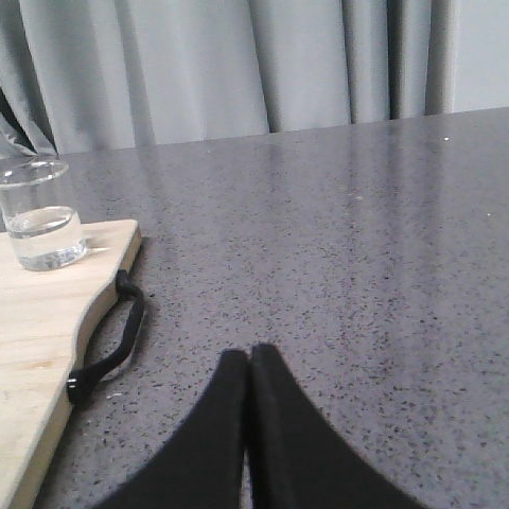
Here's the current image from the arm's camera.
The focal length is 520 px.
Query: Looking at this frame, how far are the fingertips from the black strap handle at (132, 330), in inches? Just the number.
Result: 6.8
